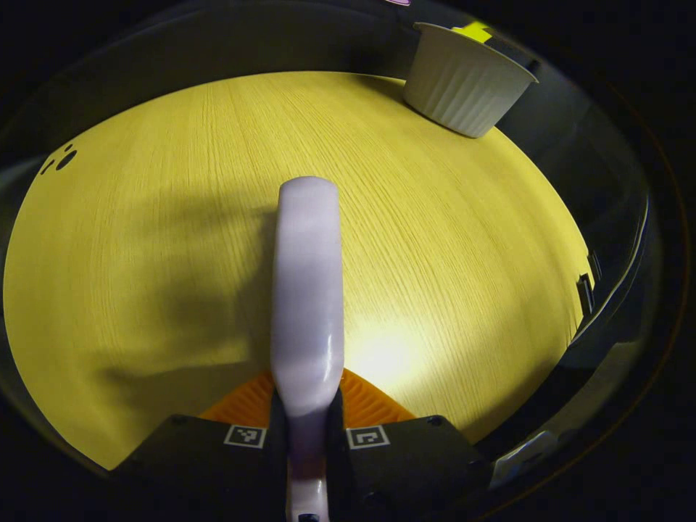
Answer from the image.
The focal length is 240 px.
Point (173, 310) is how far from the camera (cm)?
Roughly 12.6 cm.
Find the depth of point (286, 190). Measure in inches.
Around 4.8 in.
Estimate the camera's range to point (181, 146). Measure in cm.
Estimated at 16.5 cm.
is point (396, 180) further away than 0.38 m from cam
No.
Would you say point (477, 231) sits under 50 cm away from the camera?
Yes.
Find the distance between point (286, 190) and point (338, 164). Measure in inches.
Straight line: 4.0 in.
